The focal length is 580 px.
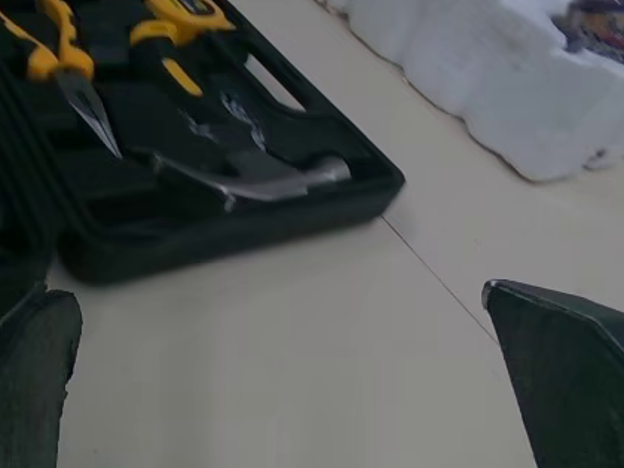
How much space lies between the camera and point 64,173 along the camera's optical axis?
228 millimetres

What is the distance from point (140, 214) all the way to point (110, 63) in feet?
0.38

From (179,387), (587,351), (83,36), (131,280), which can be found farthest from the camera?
(83,36)

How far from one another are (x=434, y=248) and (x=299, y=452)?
6.37 inches

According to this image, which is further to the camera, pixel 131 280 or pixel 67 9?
pixel 67 9

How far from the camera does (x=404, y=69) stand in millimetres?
510

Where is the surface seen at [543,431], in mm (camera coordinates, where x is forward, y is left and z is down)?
(87, -33, 29)

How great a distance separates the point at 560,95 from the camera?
1.347 ft

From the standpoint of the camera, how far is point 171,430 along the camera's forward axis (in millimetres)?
198

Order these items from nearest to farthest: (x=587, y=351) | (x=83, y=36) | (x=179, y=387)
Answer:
(x=587, y=351), (x=179, y=387), (x=83, y=36)

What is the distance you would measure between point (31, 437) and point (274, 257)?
0.21 metres

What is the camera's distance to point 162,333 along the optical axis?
22.5 centimetres

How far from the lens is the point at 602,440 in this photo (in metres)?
0.07

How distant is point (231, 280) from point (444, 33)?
0.32 meters

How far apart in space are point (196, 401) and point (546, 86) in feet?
1.09

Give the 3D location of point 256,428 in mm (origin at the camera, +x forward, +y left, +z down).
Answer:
(211, 21, 71)

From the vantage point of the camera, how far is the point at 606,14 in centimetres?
39.5

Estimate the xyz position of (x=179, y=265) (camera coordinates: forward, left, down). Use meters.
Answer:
(0.247, 0.058, 0.013)

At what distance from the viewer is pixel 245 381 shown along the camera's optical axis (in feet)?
0.73

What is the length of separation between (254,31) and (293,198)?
0.17 metres

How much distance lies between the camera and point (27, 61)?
11.11 inches

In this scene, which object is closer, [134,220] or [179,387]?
[179,387]

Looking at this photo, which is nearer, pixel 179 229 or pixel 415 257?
pixel 179 229
